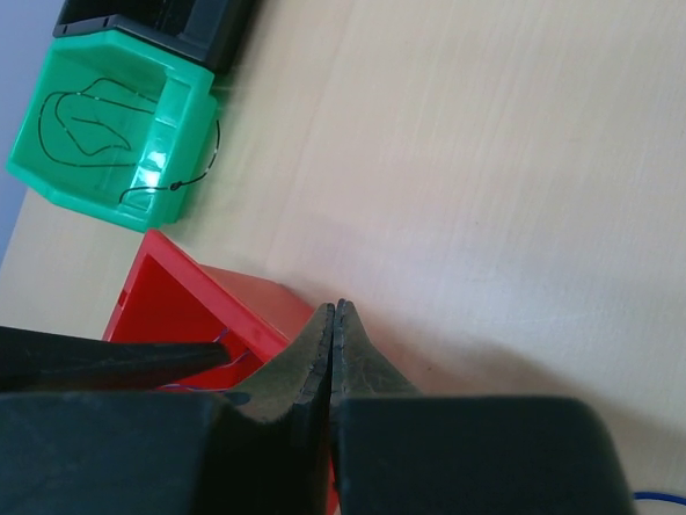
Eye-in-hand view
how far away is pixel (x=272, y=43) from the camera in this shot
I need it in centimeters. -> 31.5 centimeters
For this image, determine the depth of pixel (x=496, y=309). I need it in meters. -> 0.176 meters
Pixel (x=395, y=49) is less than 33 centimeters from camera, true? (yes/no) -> yes
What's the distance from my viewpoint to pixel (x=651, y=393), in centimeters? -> 13.8 centimeters
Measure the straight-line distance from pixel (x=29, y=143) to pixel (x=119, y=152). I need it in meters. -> 0.068 meters
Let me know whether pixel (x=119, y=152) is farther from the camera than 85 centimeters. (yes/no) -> no
